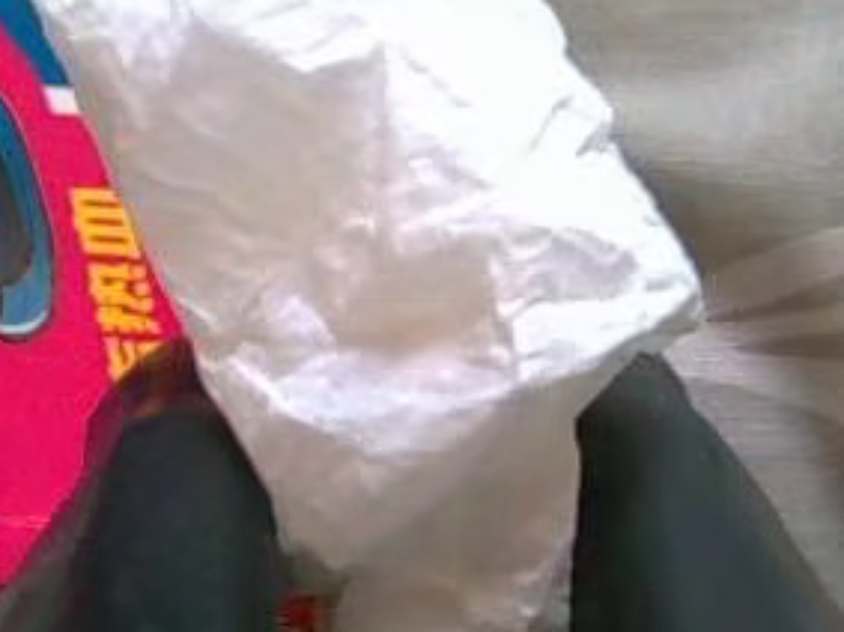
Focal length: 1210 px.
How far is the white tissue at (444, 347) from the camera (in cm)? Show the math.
Real span: about 2.9 cm
Edge pixels: (231, 417), (690, 268)
Span in pixels = sqrt((690 - 231)^2 + (417 - 268)^2) = 483 px
Depth = focal length * real span / span in pixels = 1210 * 2.9 / 483 = 7.3 cm
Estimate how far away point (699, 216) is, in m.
0.101
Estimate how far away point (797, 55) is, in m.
0.101
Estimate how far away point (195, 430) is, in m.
0.073
